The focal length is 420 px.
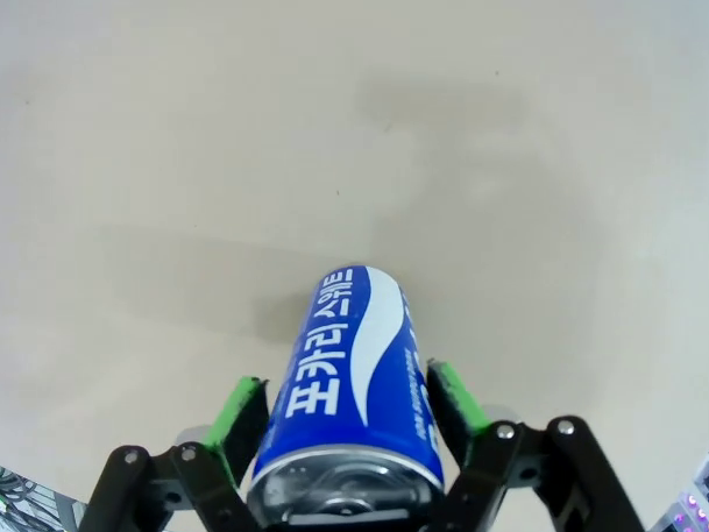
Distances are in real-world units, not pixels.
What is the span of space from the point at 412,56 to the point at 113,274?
0.650 ft

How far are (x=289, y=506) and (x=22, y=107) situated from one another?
0.255 meters

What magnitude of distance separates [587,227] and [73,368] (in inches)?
13.10

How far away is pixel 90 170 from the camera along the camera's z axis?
7.64 inches

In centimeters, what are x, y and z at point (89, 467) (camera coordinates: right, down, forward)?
(-21.9, 16.6, 26.7)

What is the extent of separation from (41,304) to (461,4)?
0.303m

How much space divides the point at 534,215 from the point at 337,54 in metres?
0.127

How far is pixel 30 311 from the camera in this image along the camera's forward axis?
222mm

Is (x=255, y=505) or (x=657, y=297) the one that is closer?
(x=255, y=505)

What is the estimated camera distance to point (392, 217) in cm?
20.3

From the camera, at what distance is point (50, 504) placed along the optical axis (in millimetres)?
457

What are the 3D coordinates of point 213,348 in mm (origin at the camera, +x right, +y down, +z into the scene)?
(-81, 47, 227)

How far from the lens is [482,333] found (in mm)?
223

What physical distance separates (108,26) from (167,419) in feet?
0.795

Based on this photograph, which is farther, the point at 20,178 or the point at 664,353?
the point at 664,353

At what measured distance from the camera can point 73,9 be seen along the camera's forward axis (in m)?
0.163

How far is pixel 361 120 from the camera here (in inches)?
7.40

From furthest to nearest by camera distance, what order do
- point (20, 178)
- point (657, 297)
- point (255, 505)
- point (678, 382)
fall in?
point (678, 382)
point (657, 297)
point (20, 178)
point (255, 505)

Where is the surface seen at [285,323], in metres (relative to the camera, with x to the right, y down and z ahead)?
(-0.037, 0.031, 0.221)

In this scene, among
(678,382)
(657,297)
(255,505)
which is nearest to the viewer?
(255,505)

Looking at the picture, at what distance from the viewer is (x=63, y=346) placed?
0.230m

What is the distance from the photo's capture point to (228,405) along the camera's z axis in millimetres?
127

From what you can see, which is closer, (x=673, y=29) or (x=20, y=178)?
(x=673, y=29)
